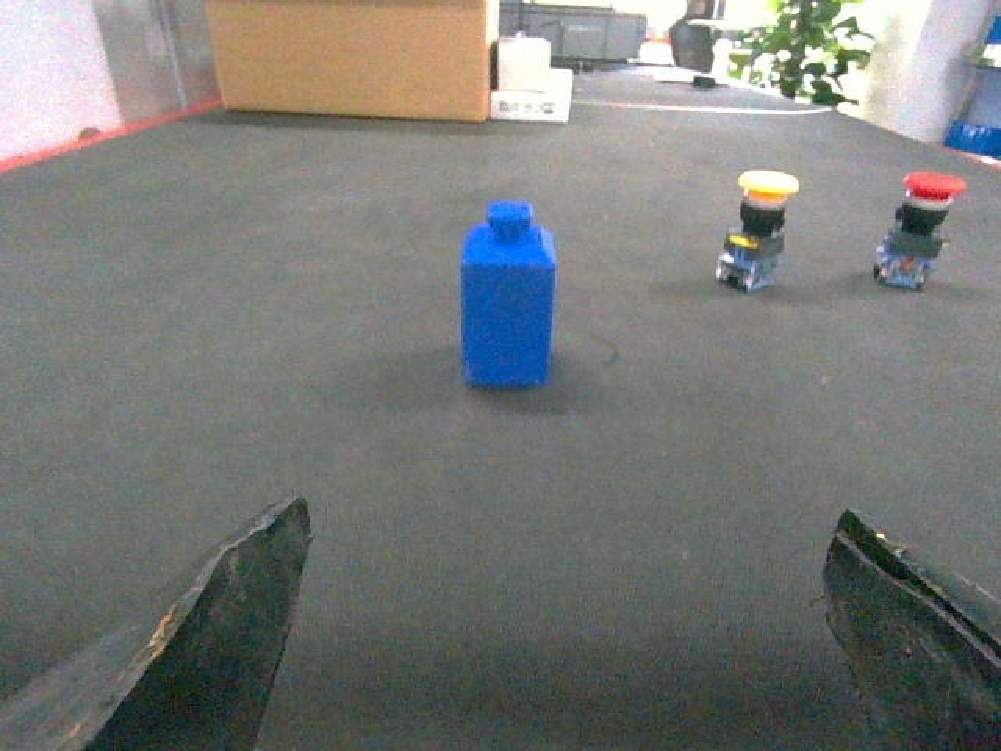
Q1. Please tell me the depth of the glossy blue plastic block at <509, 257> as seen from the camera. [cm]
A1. 31.1 centimeters

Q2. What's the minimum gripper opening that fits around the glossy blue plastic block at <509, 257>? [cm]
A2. 4.6 centimeters

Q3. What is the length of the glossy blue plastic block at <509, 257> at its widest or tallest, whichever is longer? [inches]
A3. 3.7 inches

